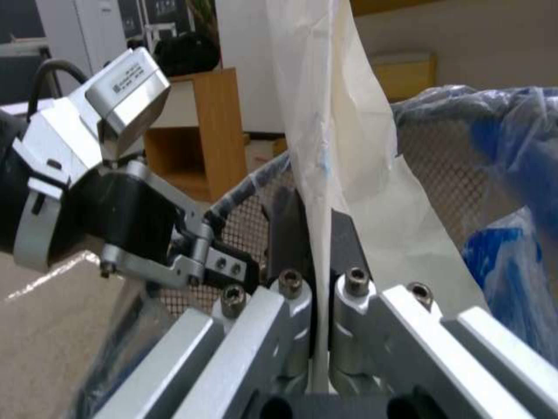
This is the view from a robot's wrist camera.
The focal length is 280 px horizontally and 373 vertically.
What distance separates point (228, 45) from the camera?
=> 2.13 metres
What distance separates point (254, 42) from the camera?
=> 2.00 metres
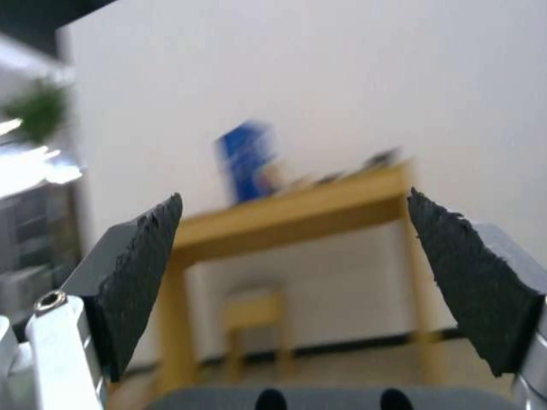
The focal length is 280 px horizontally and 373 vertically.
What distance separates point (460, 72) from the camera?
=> 1.56 metres
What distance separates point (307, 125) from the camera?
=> 1.80 metres
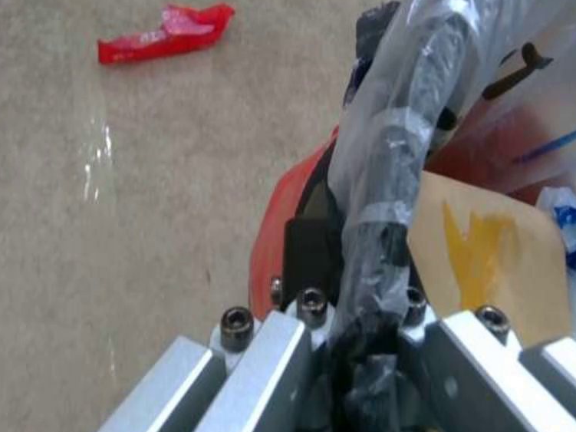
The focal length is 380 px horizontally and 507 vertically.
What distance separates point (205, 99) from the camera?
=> 0.62 metres
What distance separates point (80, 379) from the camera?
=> 0.42 metres
